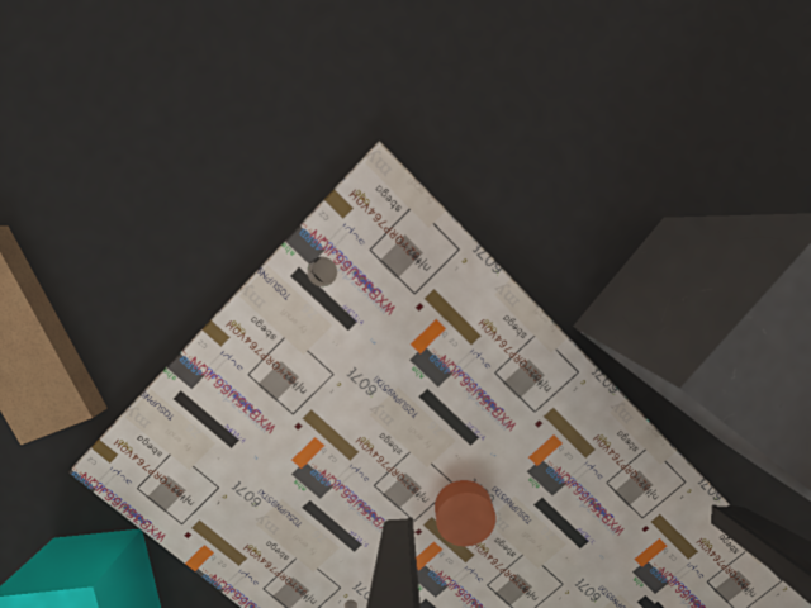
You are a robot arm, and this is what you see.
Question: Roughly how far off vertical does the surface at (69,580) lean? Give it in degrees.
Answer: 0

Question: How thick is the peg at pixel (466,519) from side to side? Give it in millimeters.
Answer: 18

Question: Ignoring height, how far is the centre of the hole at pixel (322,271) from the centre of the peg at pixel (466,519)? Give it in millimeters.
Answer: 85

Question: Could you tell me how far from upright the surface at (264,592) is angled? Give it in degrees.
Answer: 90

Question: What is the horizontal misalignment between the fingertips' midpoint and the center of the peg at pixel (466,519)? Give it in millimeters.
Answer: 26

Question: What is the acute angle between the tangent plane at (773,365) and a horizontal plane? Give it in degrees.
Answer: 0

